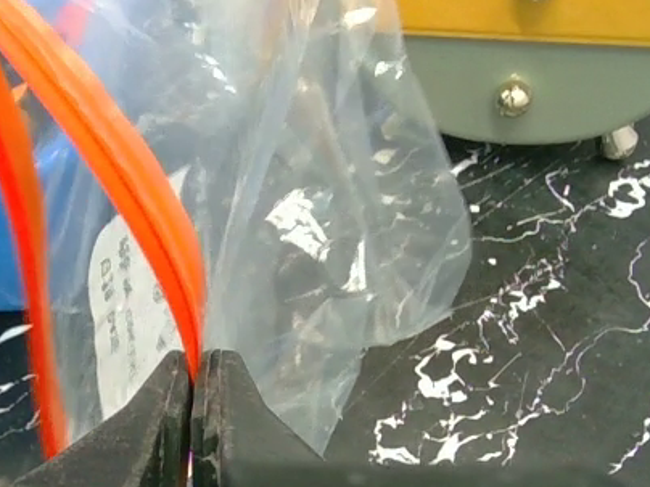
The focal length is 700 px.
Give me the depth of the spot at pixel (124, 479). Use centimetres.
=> Maybe 7.6 cm.
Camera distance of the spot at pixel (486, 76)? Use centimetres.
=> About 45.6 cm from the camera.
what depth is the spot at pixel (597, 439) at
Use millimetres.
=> The spot at pixel (597, 439) sits about 350 mm away.
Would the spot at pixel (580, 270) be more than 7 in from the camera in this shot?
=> Yes.
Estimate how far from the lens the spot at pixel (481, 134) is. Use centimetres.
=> I'd estimate 48.8 cm.
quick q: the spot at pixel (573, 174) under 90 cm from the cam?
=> Yes.
